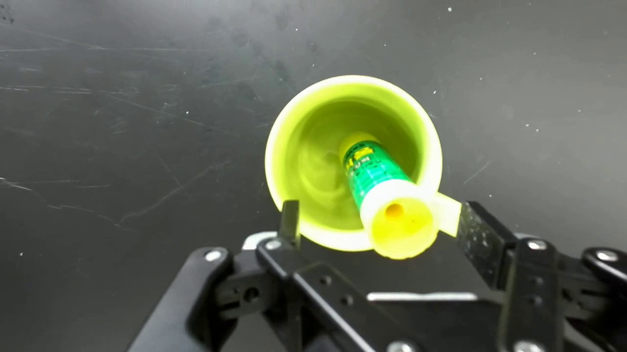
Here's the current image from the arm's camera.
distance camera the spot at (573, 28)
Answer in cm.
Depth: 25.3 cm.
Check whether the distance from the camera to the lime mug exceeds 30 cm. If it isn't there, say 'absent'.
No.
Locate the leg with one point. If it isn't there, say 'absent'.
absent
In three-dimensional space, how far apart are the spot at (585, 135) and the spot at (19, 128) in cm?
Estimated: 43.1 cm.
